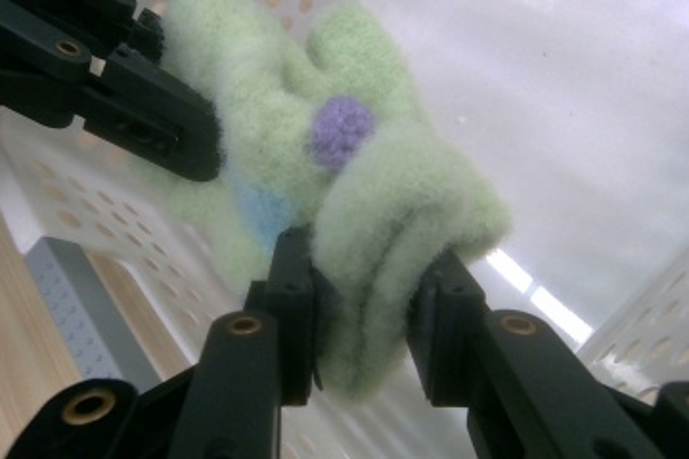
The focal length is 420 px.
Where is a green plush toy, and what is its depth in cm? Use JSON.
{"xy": [341, 165], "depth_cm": 8.5}
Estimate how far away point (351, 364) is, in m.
0.087
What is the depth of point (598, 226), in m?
0.158
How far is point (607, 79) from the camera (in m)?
0.174
